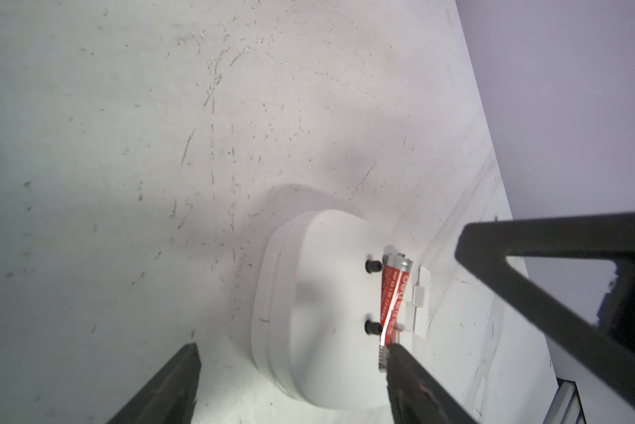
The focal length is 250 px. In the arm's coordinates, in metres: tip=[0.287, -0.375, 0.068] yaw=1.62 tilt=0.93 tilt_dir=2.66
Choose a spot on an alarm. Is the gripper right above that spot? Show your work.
Alarm: at (311, 306)
Going straight down, the gripper lands at: (278, 352)
Offset right in the image ~ 0.013 m
Offset up in the image ~ 0.017 m
Image right, in the arm's axes = (cos(yaw), sin(yaw)) = (cos(1.62), sin(1.62)) = (-0.049, 0.999)
Image up, in the arm's axes = (-sin(yaw), cos(yaw)) = (-0.999, -0.049)
Move = offset right * image right + offset up * image up = 0.013 * (-0.049, 0.999) + 0.017 * (-0.999, -0.049) = (-0.018, 0.012) m
Target = tip + move = (0.287, -0.375) + (-0.018, 0.012) = (0.269, -0.363) m
Distance to move = sqrt((-0.018)**2 + 0.012**2) = 0.022 m
Lined up (within 0.02 m)? 0.022 >= 0.02, so no
